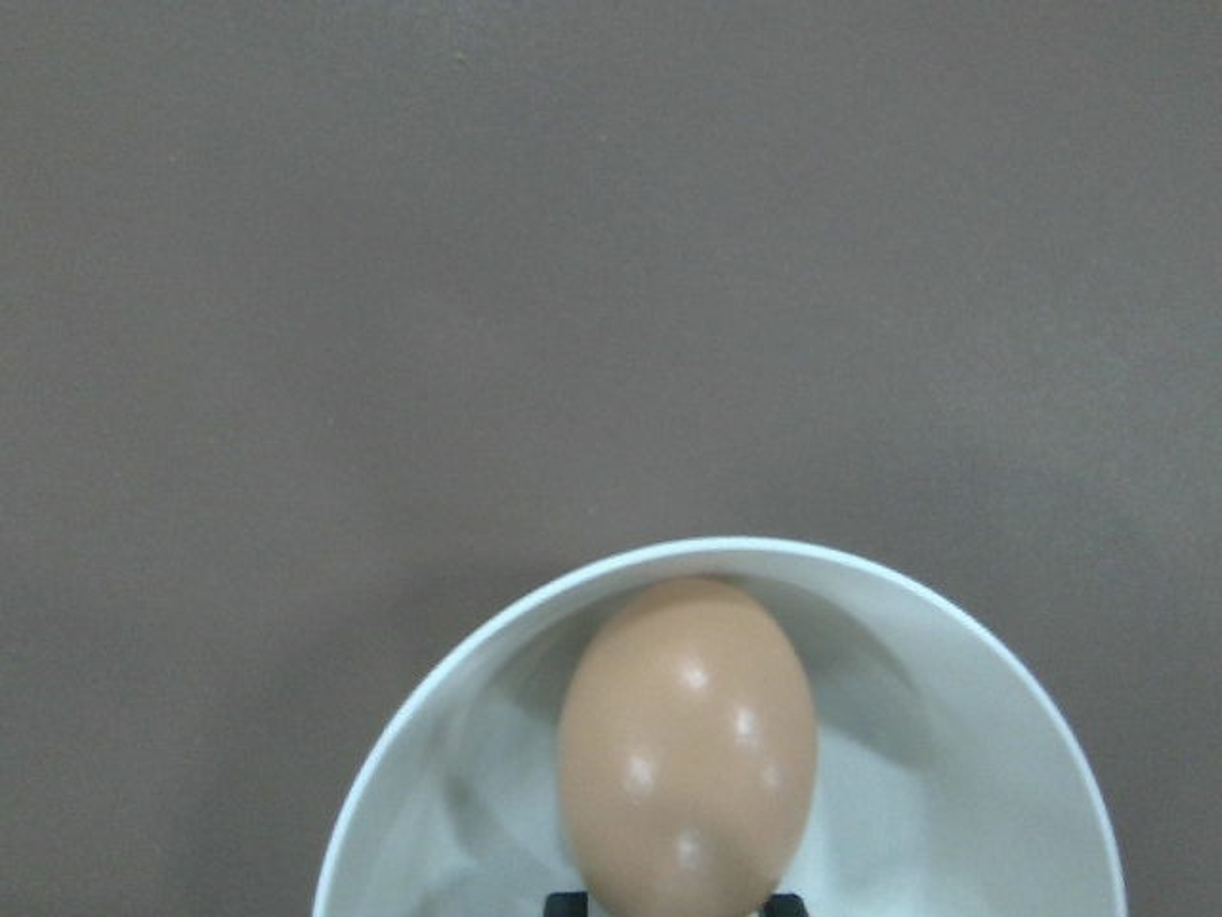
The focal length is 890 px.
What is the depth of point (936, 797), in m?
0.17
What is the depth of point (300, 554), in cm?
17.0
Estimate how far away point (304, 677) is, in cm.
16.9
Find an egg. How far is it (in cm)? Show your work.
Location: (684, 763)
Edge pixels: (558, 747), (816, 747)
Size in pixels = 816 - 558 = 258 px
Actual size ≈ 4.2 cm
Depth = focal length * actual size / size in pixels = 890 * 4.2 / 258 = 14.5 cm
